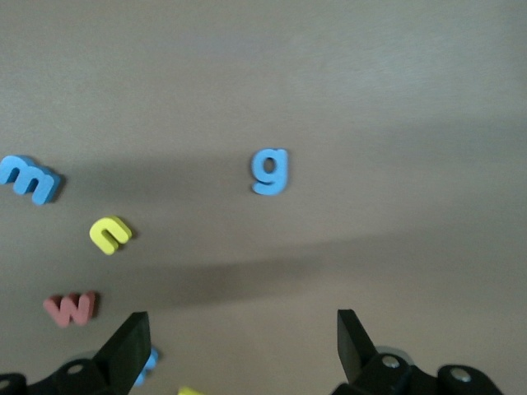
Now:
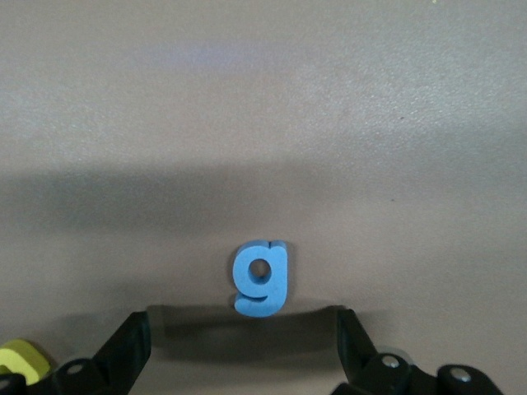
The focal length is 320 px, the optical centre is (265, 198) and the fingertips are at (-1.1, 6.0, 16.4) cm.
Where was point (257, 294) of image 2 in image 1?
[268, 180]
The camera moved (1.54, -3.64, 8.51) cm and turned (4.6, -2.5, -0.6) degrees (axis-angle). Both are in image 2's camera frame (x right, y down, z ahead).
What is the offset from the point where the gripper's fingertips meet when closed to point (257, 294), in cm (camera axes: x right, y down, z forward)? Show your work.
Same point in image 1: (268, 180)
Lens distortion: small
Without the rotation = (268, 180) rotated by (-4.6, 2.5, 0.6) degrees = (282, 206)
Disparity in y = 206 − 294 = -88 px
Pixels from centre = 206 − 198 = 8 px
Depth = (focal length × move down − pixels from centre × move ahead) ÷ disparity = (320 × (-3.64) − 8 × 8.51) ÷ (-88) = (-1164.8 − 68.08) ÷ (-88) = -1232.88 ÷ (-88) = 14.0 cm
Right of the camera = (x − centre x) × depth ÷ focal length = (257 − 265) × 14.0 ÷ 320 = -0.3 cm
Down from the camera = (y − centre y) × depth ÷ focal length = (294 − 198) × 14.0 ÷ 320 = 4.2 cm
Offset = (right, down, depth) − fingertips = (-0.3, 4.2, 14.0) − (-1.1, 6.0, 16.4) = (0.8, -1.8, -2.4) cm
Would closing now pinch that exact spot? no
